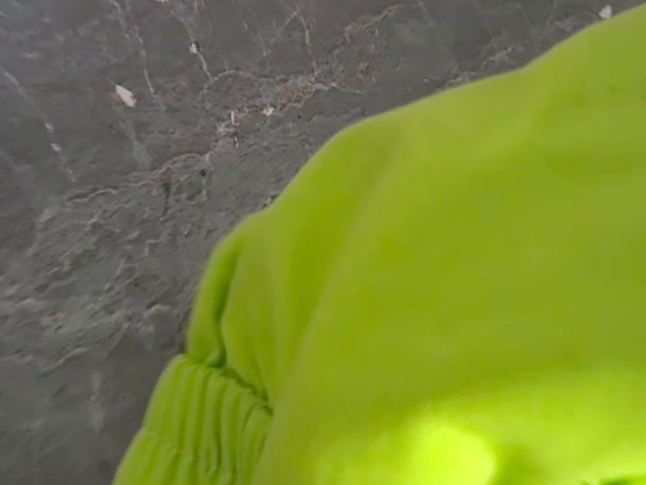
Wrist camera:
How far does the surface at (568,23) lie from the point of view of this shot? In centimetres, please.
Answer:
20.3 centimeters
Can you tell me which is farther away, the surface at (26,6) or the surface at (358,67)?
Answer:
the surface at (358,67)
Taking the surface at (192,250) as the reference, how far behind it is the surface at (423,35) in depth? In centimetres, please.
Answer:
3.7 centimeters
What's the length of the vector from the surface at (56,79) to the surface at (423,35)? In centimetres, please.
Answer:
10.3 centimeters
